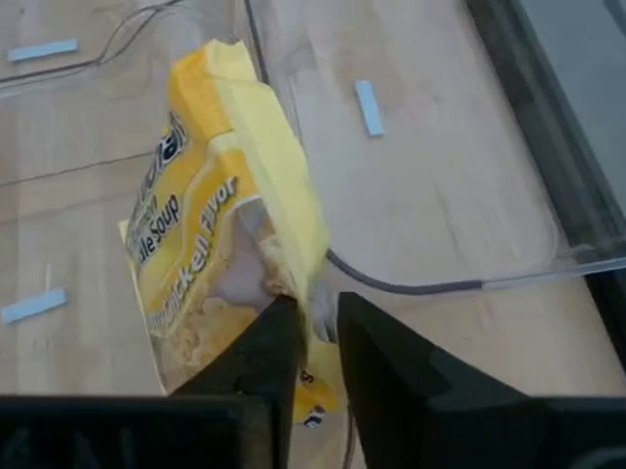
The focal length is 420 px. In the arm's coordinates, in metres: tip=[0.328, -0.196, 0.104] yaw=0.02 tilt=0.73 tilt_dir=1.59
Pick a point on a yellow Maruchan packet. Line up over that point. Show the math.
Yellow Maruchan packet: at (224, 229)
Where the gripper would land: (315, 309)
Gap right in the picture ≈ -0.025 m
Gap up in the picture ≈ 0.019 m
Picture right, in the arm's axes = (cos(yaw), sin(yaw)) = (cos(0.02), sin(0.02)) = (1.000, 0.020)
Picture up, in the arm's axes = (-sin(yaw), cos(yaw)) = (-0.020, 1.000)
Move = gap right × picture right + gap up × picture up = -0.025 × (1.000, 0.020) + 0.019 × (-0.020, 1.000) = (-0.025, 0.018) m
Goal = tip + move = (0.328, -0.196) + (-0.025, 0.018) = (0.303, -0.178) m
Distance to move = √((-0.025)² + 0.018²) = 0.031 m
Lined up already (within 0.02 m)? 0.031 ≥ 0.02, so no
